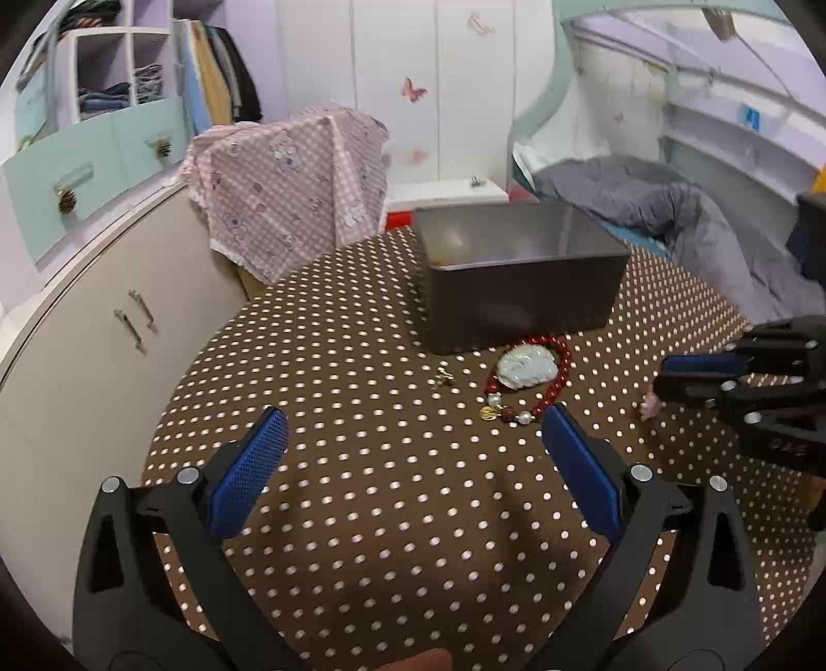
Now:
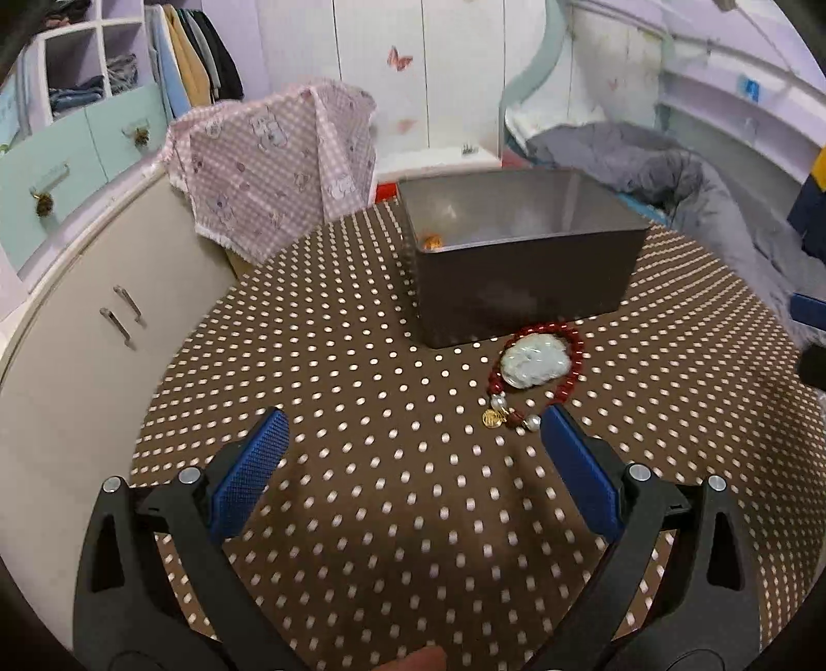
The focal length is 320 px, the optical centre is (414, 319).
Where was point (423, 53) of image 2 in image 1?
[436, 86]
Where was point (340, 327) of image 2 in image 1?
[357, 335]
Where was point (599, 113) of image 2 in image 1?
[604, 148]
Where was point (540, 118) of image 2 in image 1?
[547, 152]
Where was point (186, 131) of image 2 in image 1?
[207, 148]
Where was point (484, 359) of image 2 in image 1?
[483, 365]
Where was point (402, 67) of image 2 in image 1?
[416, 99]
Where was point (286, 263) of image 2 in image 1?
[307, 278]
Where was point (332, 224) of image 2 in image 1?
[350, 247]
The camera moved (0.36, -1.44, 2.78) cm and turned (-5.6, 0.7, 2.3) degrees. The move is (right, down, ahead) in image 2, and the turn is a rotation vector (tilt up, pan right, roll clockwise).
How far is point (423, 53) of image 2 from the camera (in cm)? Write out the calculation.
Match in image 1: (436, 86)
Lens distortion: too large to triangulate
Depth by eye: about 109.6 cm
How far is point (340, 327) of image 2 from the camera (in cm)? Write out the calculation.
Match in image 1: (357, 335)
Lens distortion: small
With the camera's turn undone = (357, 335) rotated by (5.6, -0.7, -2.3) degrees = (353, 306)
Disparity in y = 306 - 327 = -21 px
Pixels from centre = 306 - 319 = -13 px
Depth = (focal length * move down - pixels from centre * move ahead) / disparity = (320 * (-1.44) - (-13) * 2.78) / (-21) = (-460.8 - (-36.14)) / (-21) = -424.66 / (-21) = 20.2 cm
